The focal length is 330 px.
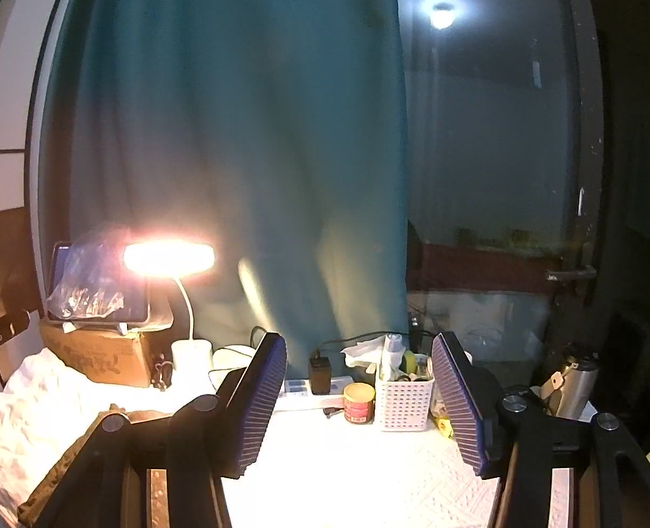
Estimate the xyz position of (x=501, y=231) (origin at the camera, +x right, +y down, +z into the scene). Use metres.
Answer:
(0.348, -0.063, 0.597)

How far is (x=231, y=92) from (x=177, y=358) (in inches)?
21.24

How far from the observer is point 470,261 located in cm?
62.7

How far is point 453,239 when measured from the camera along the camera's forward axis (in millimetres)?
621

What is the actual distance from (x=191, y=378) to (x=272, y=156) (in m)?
0.493

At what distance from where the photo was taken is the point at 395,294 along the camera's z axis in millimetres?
542

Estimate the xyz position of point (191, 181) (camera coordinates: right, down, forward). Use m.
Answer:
(-0.245, -0.147, 0.562)

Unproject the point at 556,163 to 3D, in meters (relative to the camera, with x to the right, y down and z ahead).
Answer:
(0.458, -0.200, 0.529)

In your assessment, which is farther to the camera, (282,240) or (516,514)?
(282,240)

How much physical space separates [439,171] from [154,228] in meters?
0.575

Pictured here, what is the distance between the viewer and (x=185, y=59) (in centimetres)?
48.4

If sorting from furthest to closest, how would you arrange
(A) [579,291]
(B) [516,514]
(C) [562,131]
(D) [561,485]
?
(A) [579,291], (C) [562,131], (D) [561,485], (B) [516,514]

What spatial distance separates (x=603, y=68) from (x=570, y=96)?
0.121m

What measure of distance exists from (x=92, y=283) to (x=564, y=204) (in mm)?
947

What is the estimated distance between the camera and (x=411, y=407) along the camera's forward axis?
0.532 meters

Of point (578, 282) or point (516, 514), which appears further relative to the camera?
point (578, 282)

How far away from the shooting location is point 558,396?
1.497ft

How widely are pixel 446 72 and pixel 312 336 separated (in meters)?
0.569

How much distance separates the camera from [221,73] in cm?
45.7

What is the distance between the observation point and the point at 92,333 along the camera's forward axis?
548 millimetres

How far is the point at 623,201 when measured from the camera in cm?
48.0

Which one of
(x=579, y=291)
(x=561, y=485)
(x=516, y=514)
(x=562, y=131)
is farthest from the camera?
(x=579, y=291)

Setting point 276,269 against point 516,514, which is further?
point 276,269
